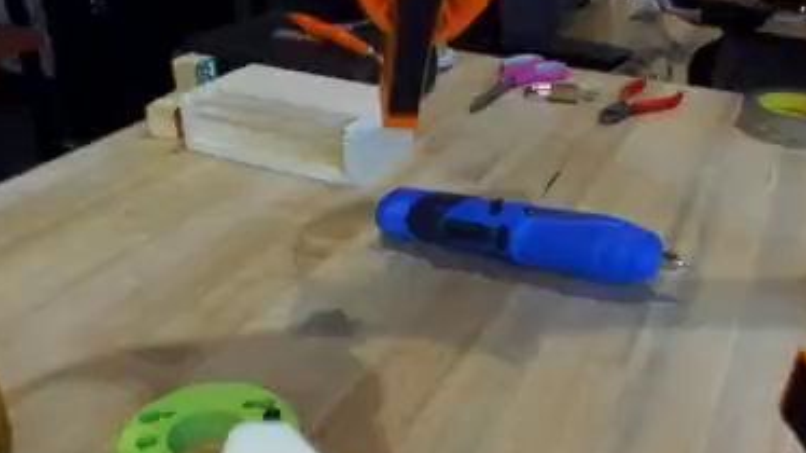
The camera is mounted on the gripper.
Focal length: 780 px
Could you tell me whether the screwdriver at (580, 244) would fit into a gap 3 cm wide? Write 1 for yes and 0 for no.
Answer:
0
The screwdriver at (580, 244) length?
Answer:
22.6 cm
